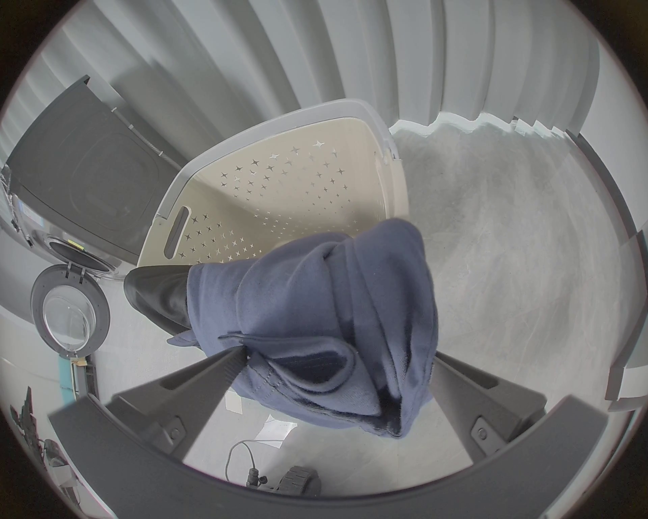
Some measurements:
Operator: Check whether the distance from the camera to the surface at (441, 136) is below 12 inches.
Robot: no
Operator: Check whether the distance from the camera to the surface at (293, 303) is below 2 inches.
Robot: no
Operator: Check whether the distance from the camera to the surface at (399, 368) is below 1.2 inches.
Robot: no
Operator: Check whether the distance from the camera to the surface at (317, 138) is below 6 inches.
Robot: no
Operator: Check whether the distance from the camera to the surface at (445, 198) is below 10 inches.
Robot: no
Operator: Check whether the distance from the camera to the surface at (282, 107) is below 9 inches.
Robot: no
